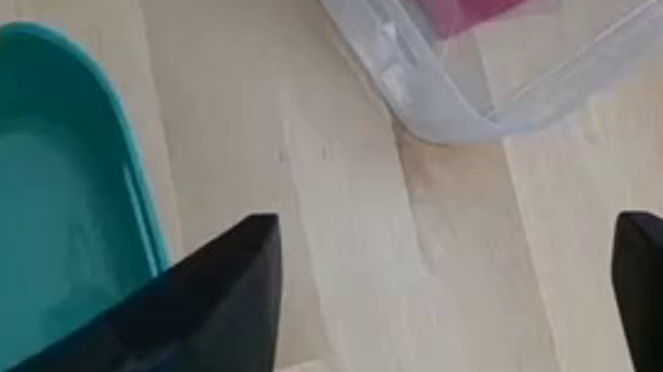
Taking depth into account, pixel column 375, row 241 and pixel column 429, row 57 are 84 mm apart.
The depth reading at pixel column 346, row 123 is 340 mm.
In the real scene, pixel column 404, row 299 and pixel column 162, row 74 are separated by 136 mm, point to point.
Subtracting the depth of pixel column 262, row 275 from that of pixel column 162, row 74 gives 238 mm.
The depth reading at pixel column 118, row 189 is 306 mm.
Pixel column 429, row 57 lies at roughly 294 mm from the camera.
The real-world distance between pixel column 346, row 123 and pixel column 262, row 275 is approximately 252 mm.
